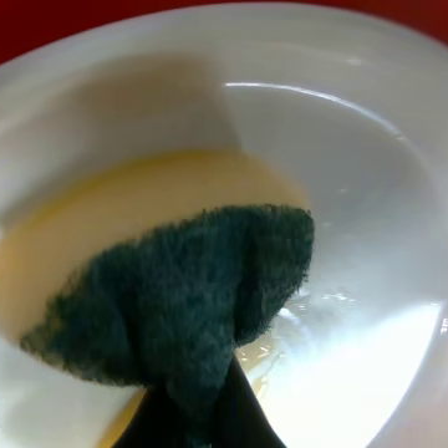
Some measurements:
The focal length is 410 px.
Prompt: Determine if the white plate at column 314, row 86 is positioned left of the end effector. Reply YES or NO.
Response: NO

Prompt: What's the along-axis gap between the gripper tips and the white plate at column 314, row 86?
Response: 16 mm

